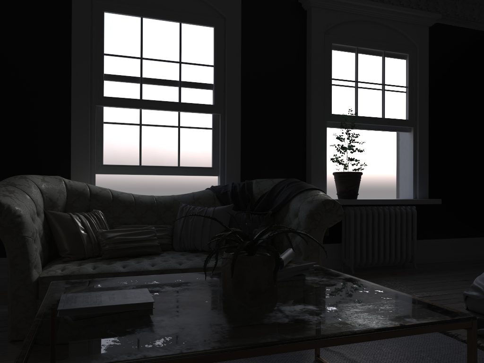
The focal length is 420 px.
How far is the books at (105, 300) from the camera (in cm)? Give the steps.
Edge pixels: (58, 305), (154, 300)
Physical size ≈ 34.0 cm
Size in the image = √((154 - 58)² + (305 - 300)²) = 96 px
Depth = focal length · physical size / size in the image = 420 · 34.0 / 96 = 148.8 cm
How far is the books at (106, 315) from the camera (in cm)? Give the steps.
Edge pixels: (69, 318), (143, 312)
Physical size ≈ 27.1 cm
Size in the image = √((143 - 69)² + (318 - 312)²) = 74 px
Depth = focal length · physical size / size in the image = 420 · 27.1 / 74 = 153.8 cm
